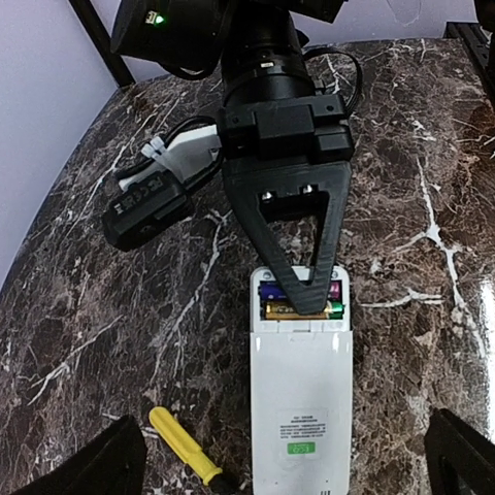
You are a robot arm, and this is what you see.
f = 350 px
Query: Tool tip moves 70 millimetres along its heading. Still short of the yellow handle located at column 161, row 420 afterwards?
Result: Yep.
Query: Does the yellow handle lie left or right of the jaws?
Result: Left.
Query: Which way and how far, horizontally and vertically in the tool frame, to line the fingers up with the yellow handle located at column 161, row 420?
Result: Left: 101 millimetres, down: 150 millimetres.
